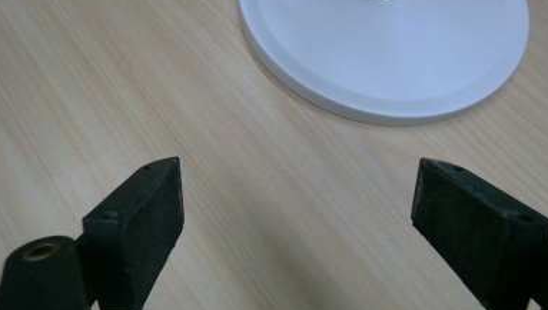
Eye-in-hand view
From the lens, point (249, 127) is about 0.192 m away.
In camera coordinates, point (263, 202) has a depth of 0.178 m.
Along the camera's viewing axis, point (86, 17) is 0.210 m out.
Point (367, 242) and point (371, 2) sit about 0.164 m from each other.
